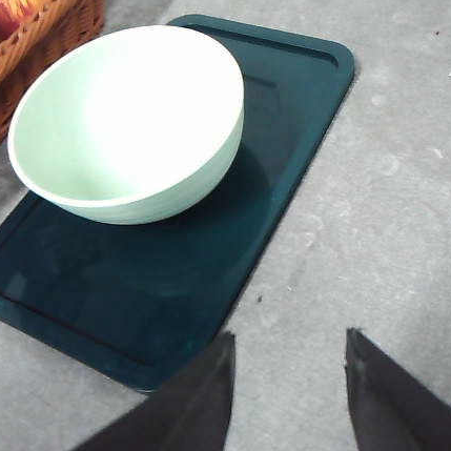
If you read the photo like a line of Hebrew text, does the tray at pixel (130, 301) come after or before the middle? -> after
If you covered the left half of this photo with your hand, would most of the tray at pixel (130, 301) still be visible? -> no
